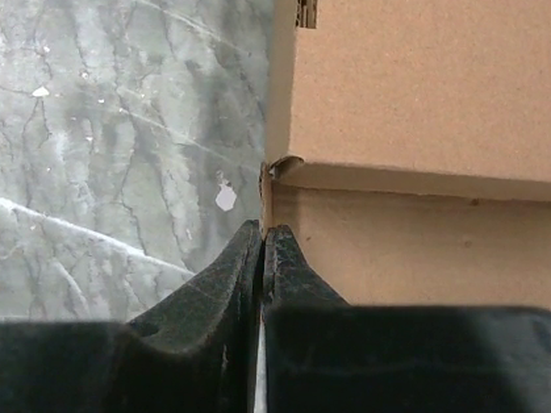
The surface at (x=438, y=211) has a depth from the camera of 6.7 in.
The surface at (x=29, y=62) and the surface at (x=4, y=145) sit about 1.1 in from each other.
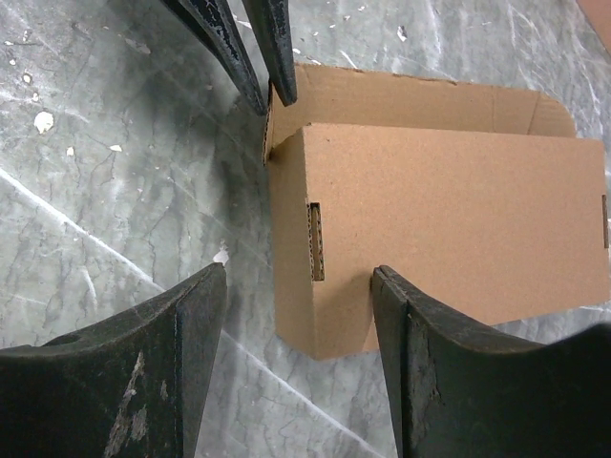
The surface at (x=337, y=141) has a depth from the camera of 5.8 in.
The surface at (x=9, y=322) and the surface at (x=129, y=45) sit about 5.1 in from each other.
